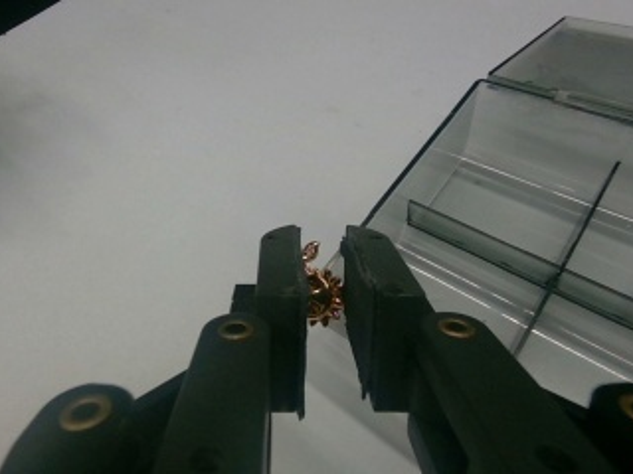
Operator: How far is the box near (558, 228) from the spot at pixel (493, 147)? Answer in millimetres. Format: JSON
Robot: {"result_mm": 51}
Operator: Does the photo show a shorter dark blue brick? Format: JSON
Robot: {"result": false}
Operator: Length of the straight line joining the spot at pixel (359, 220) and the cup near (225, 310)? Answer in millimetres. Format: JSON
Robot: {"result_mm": null}
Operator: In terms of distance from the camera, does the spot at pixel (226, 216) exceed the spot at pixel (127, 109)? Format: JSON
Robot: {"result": false}
